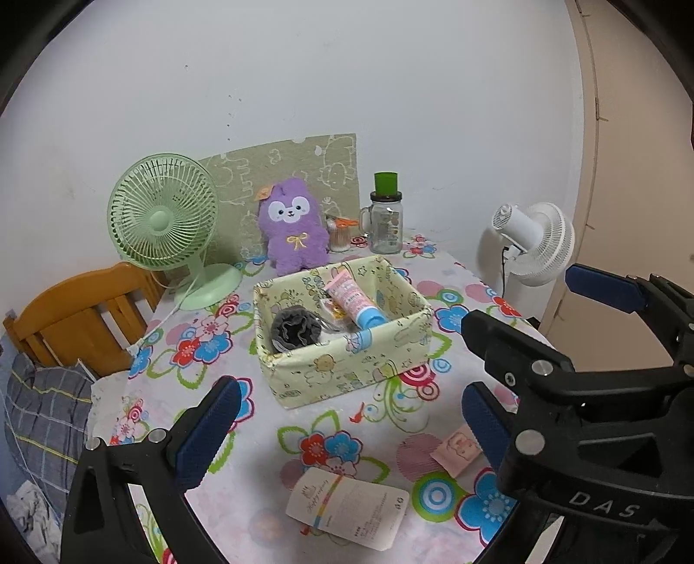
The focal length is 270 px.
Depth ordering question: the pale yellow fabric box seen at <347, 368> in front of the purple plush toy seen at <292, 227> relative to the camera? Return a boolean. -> true
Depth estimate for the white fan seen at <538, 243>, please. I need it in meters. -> 0.657
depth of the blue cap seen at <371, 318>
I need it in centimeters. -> 27.9
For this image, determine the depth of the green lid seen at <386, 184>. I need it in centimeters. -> 53.4
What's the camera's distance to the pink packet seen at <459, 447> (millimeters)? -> 239
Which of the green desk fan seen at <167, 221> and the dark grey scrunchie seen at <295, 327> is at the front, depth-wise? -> dark grey scrunchie
